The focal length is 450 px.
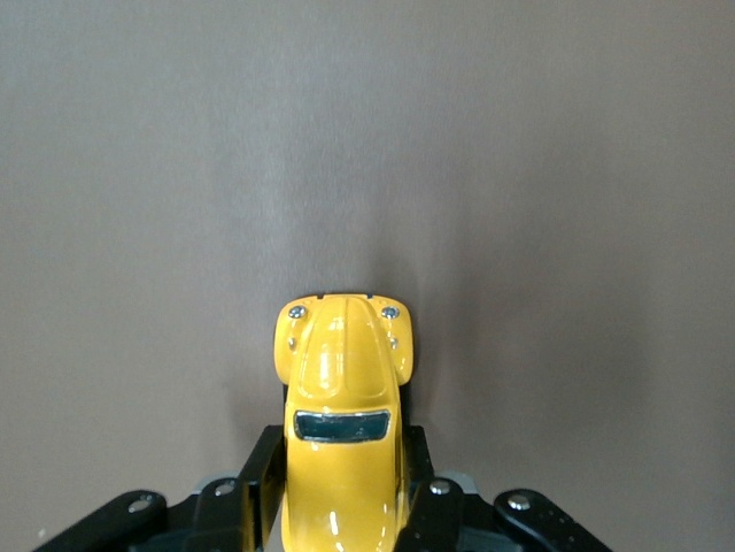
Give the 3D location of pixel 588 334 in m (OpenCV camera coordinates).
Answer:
(0.080, 0.020, 0.163)

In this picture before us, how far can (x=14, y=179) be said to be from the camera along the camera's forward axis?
167mm

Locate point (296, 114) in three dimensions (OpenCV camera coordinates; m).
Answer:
(-0.027, -0.060, 0.161)

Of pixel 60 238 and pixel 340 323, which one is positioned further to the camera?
pixel 60 238

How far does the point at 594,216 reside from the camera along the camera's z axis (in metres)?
0.160

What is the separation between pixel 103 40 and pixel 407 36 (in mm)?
110

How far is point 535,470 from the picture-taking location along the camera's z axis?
169mm

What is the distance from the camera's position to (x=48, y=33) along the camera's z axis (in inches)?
6.36

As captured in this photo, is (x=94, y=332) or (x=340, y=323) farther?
(x=94, y=332)

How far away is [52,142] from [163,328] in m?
0.081

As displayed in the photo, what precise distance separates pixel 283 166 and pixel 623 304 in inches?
5.28

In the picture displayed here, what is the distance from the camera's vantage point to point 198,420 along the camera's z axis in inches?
6.80

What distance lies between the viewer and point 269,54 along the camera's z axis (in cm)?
15.9

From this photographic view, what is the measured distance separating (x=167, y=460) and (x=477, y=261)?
14.3 centimetres

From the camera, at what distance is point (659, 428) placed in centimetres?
16.5

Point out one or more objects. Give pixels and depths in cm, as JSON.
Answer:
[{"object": "car", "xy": [343, 424], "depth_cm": 13.7}]

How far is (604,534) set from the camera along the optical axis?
0.557 ft
